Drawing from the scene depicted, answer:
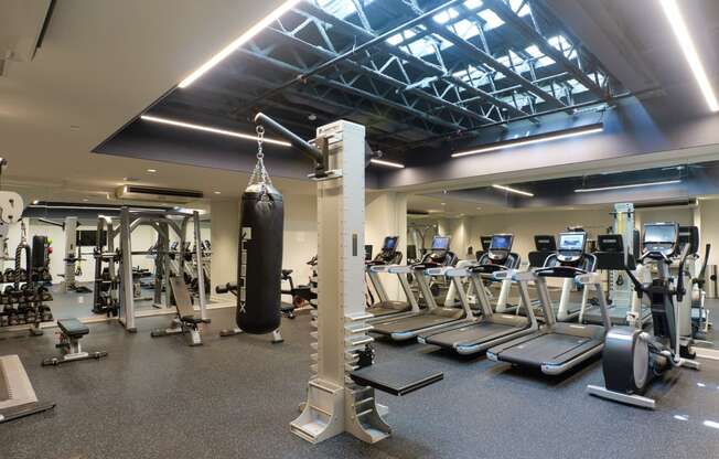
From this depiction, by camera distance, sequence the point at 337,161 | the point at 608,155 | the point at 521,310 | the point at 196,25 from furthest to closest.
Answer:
the point at 521,310
the point at 608,155
the point at 337,161
the point at 196,25

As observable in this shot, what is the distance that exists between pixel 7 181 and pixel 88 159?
10.9 ft

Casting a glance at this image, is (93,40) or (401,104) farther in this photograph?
(401,104)

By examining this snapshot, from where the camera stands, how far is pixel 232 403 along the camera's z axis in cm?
359

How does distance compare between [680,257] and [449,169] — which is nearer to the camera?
[680,257]

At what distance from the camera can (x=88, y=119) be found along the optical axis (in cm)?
421

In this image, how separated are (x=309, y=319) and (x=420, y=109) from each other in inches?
167

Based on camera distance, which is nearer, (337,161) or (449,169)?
(337,161)

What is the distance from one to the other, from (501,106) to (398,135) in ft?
6.83

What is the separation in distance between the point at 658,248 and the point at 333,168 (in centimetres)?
435

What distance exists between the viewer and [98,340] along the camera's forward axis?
5863mm

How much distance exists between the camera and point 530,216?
1087 cm

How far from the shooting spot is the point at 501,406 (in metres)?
3.54

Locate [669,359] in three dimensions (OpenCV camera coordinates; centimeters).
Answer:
(328, 137, 427)

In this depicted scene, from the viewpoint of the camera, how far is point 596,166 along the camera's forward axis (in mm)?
6004

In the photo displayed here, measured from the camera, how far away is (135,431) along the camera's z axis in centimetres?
305

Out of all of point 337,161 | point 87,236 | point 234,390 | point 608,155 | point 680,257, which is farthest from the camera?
point 87,236

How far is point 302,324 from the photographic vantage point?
7.11 m

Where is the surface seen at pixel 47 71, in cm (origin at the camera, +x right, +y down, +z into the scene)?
(-237, -120, 307)

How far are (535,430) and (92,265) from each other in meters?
16.7

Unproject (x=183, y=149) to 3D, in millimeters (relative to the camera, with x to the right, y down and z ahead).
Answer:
(-2751, -1251, 6320)

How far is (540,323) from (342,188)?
4.83 meters

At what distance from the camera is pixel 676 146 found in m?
5.03
